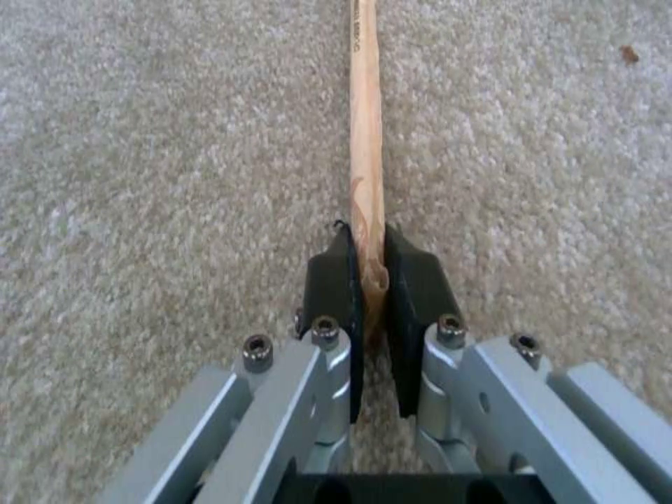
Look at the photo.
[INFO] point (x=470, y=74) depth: 172mm
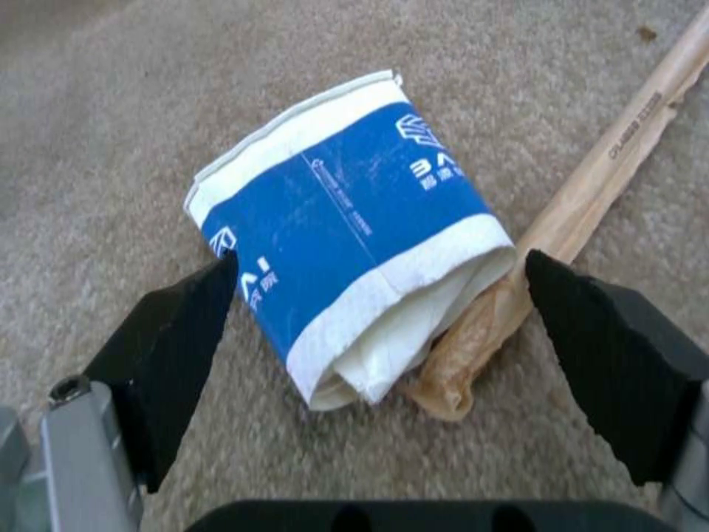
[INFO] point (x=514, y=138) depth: 180mm
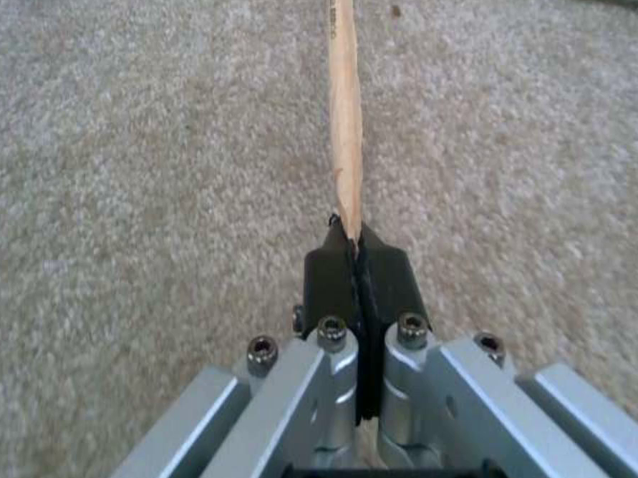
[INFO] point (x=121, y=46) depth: 220mm
